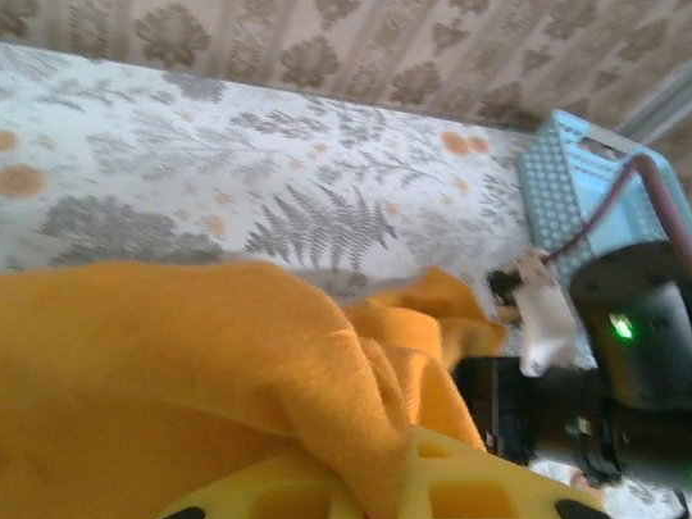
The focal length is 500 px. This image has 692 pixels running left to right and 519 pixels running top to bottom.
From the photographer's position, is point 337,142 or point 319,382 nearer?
point 319,382

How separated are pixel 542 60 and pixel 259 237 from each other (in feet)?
1.455

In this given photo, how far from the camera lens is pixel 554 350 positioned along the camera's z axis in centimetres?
29.1

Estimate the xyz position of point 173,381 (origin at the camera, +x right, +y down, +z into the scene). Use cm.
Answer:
(-3.2, 2.3, 9.4)

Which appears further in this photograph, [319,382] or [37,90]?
[37,90]

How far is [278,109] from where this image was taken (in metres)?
0.524

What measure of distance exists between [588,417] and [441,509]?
8.71 inches

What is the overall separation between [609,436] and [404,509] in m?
0.225

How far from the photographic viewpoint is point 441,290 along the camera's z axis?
0.450 meters

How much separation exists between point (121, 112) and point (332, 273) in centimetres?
23.2

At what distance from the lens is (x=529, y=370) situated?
29.0 cm

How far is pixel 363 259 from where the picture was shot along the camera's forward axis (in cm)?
46.9

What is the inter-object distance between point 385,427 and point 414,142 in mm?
546

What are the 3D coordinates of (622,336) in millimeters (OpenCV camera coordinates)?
(118, 33, 207)

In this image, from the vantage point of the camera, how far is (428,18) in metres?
0.531

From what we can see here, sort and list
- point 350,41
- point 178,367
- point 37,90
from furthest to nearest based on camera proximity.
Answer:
point 350,41, point 37,90, point 178,367

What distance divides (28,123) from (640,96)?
31.09 inches

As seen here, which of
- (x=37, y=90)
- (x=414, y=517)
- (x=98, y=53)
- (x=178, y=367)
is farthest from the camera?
(x=98, y=53)

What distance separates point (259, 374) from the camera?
0.081 meters

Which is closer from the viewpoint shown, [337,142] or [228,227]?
[228,227]

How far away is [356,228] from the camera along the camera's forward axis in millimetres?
484

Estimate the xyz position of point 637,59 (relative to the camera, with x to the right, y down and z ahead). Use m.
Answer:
(0.400, -0.275, 0.664)

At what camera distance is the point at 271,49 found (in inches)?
20.51
